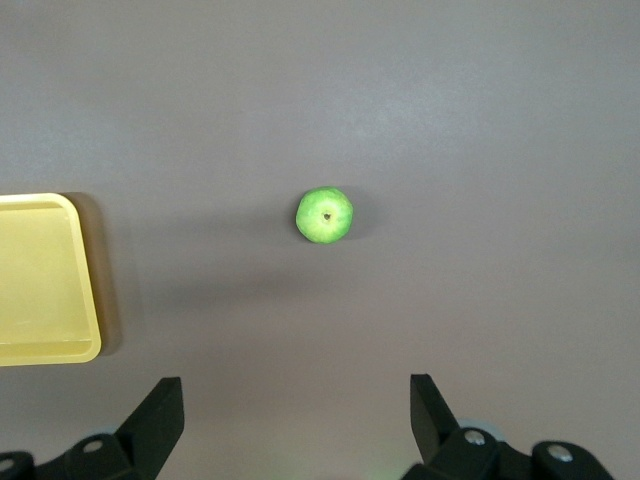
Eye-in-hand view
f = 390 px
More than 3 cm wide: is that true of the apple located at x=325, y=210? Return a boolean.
True
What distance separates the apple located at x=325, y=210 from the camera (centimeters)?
Approximately 49.4 cm
